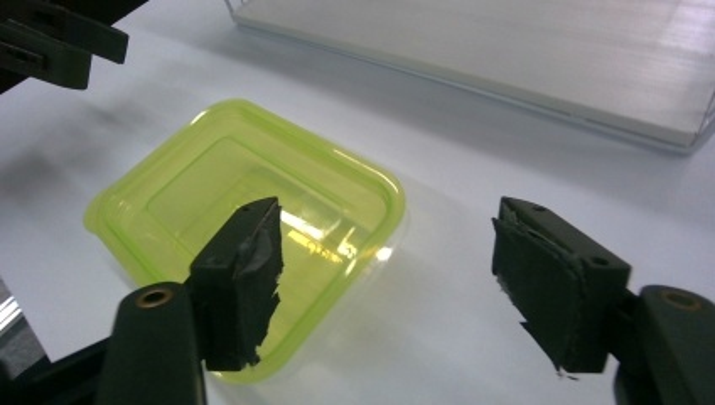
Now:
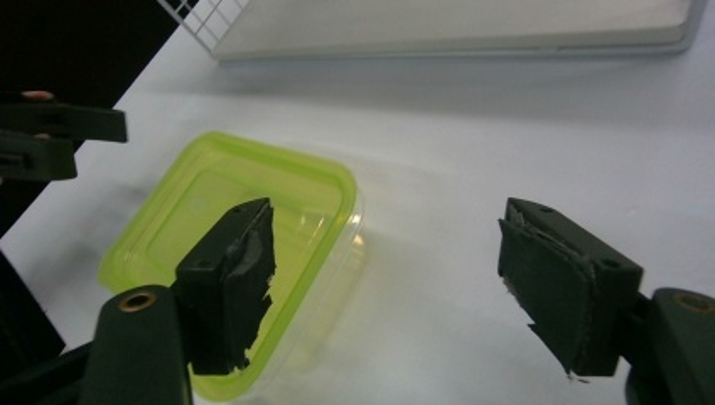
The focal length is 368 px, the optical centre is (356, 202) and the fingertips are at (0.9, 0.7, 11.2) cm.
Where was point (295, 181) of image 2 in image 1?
[334, 179]
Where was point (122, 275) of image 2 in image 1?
[113, 222]
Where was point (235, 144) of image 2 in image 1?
[268, 120]
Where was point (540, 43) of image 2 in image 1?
[573, 111]
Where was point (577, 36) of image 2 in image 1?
[607, 115]
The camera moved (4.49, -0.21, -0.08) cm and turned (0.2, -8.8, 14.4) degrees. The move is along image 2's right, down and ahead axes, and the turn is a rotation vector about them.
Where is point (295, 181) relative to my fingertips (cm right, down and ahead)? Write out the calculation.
In image 1: (334, 179)
Lens distortion: small
With the camera's turn undone = (334, 179) rotated by (-0.2, 8.8, -14.4) degrees = (385, 179)
Shift in x = 385 - 295 = 90 px
Pixels from centre = 385 - 356 = 29 px
Depth = (focal length × move right - pixels from centre × move ahead) / shift = (368 × 4.49 - 29 × (-0.08)) / 90 = (1652.32 - (-2.32)) / 90 = 1654.64 / 90 = 18.4 cm
Right of the camera = (x - centre x) × depth / focal length = (295 - 356) × 18.4 / 368 = -3.0 cm
Down from the camera = (y - centre y) × depth / focal length = (181 - 202) × 18.4 / 368 = -1.1 cm
From the fingertips = (right, down, depth) - fingertips = (-3.0, -1.1, 18.4) - (0.9, 0.7, 11.2) = (-3.9, -1.8, 7.2) cm
Is that point where the fingertips would close? no
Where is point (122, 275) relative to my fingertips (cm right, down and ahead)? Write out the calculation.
In image 1: (113, 222)
Lens distortion: small
With the camera's turn undone = (113, 222) rotated by (-0.2, 8.8, -14.4) degrees = (198, 270)
Shift in x = 198 - 122 = 76 px
Pixels from centre = 198 - 356 = -158 px
Depth = (focal length × move right - pixels from centre × move ahead) / shift = (368 × 4.49 - (-158) × (-0.08)) / 76 = (1652.32 - 12.64) / 76 = 1639.68 / 76 = 21.6 cm
Right of the camera ≈ -13.9 cm
Down from the camera ≈ 4.4 cm
From the fingertips = (right, down, depth) - fingertips = (-13.9, 4.4, 21.6) - (0.9, 0.7, 11.2) = (-14.8, 3.7, 10.4) cm
Is that point where the fingertips would close? no
